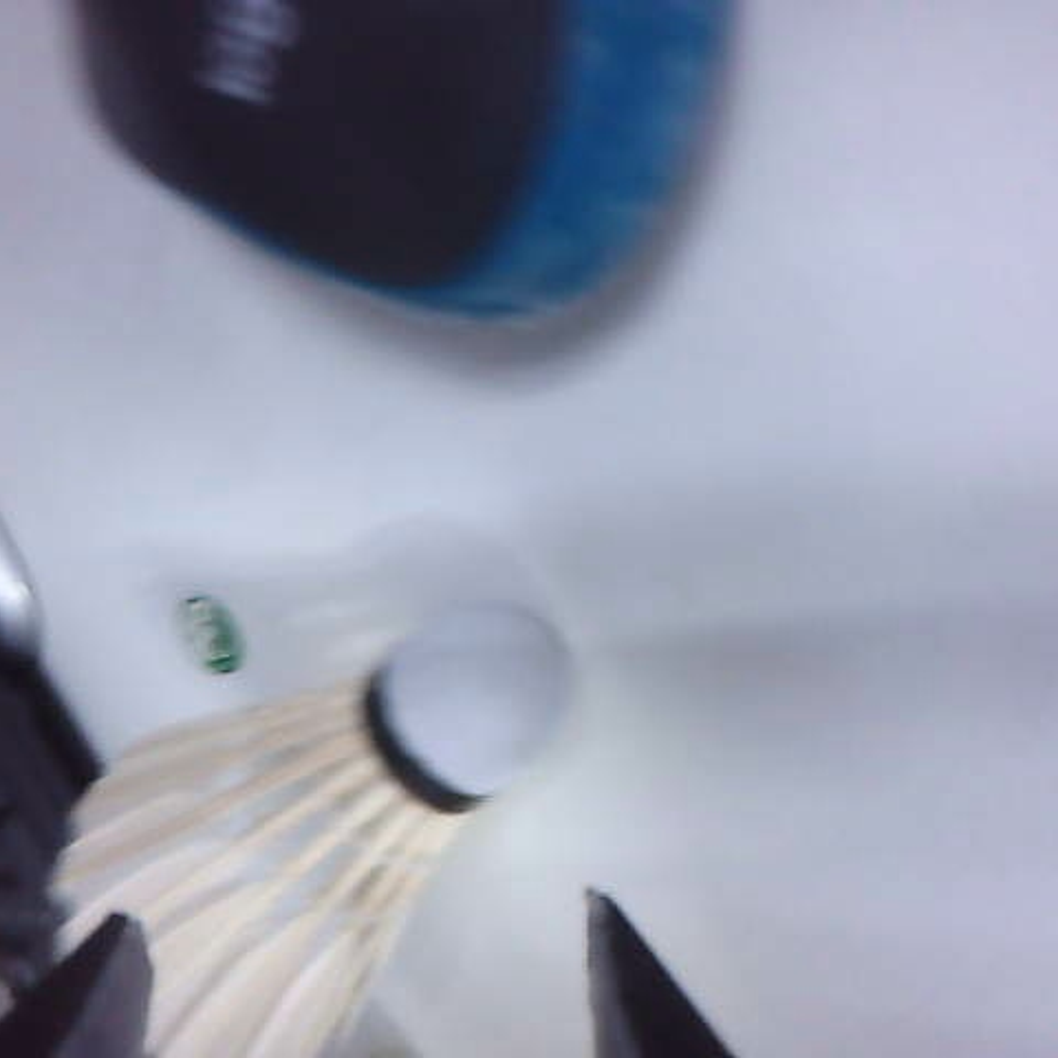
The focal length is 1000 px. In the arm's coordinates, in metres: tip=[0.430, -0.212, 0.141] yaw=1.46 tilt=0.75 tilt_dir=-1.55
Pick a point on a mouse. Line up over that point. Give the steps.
Mouse: at (417, 135)
Where the gripper would land: (692, 651)
Offset right in the picture ~ -0.018 m
Offset up in the picture ~ 0.064 m
Picture right, in the arm's axes = (cos(yaw), sin(yaw)) = (cos(1.46), sin(1.46)) = (0.111, 0.994)
Picture up, in the arm's axes = (-sin(yaw), cos(yaw)) = (-0.994, 0.111)
Move = offset right * picture right + offset up * picture up = -0.018 * (0.111, 0.994) + 0.064 * (-0.994, 0.111) = (-0.066, -0.011) m
Target = tip + move = (0.430, -0.212) + (-0.066, -0.011) = (0.364, -0.223) m
Distance to move = sqrt((-0.066)**2 + (-0.011)**2) = 0.067 m
Lined up already (within 0.02 m)? 0.067 >= 0.02, so no
